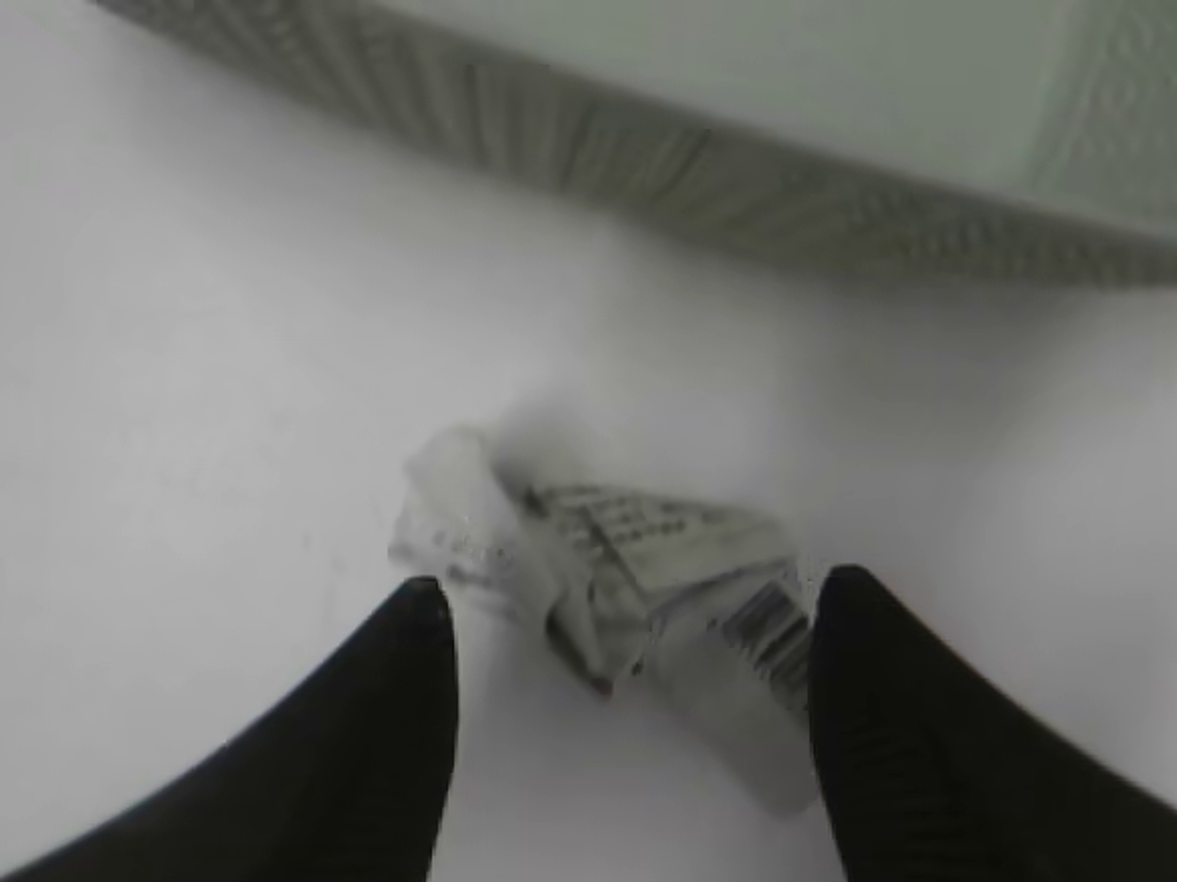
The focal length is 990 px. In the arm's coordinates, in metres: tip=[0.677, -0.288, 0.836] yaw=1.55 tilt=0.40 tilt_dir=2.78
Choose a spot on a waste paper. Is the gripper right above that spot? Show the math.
Waste paper: pixel (606, 566)
Where the gripper would land: (608, 606)
Error right in the image ≈ 0.000 m
Error up in the image ≈ 0.006 m
Image right, in the arm's axes = (cos(yaw), sin(yaw)) = (cos(1.55), sin(1.55)) = (0.021, 1.000)
Image up, in the arm's axes = (-sin(yaw), cos(yaw)) = (-1.000, 0.021)
Move = error right × image right + error up × image up = 0.000 × (0.021, 1.000) + 0.006 × (-1.000, 0.021) = (-0.006, 0.000) m
Target = tip + move = (0.677, -0.288) + (-0.006, 0.000) = (0.671, -0.288) m
Length of the move = √((-0.006)² + 0.000²) = 0.006 m
Lined up (within 0.02 m)? 0.006 < 0.02, so yes
